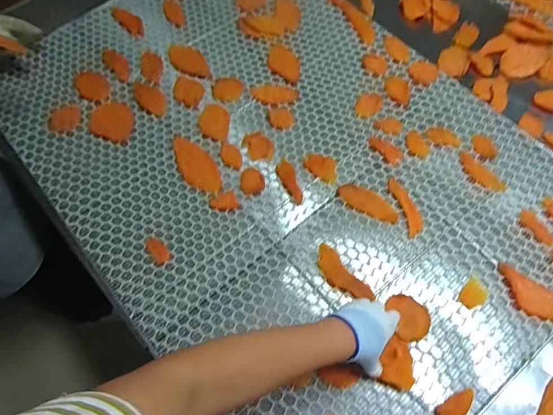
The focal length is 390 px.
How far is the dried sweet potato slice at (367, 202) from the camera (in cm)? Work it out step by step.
Opposite edges: (336, 189), (398, 216)
Real span ≈ 12.2 cm
Span in pixels = √((398 − 336)² + (216 − 189)²) = 68 px
Depth = focal length × real span ÷ span in pixels = 390 × 12.2 ÷ 68 = 70.0 cm
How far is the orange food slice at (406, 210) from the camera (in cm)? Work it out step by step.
Opposite edges: (392, 178), (418, 234)
Real span ≈ 11.2 cm
Span in pixels = √((418 − 392)² + (234 − 178)²) = 62 px
Depth = focal length × real span ÷ span in pixels = 390 × 11.2 ÷ 62 = 70.5 cm
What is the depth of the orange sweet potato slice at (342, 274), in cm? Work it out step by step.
Opposite edges: (321, 244), (373, 300)
Real span ≈ 13.1 cm
Span in pixels = √((373 − 321)² + (300 − 244)²) = 76 px
Depth = focal length × real span ÷ span in pixels = 390 × 13.1 ÷ 76 = 67.2 cm
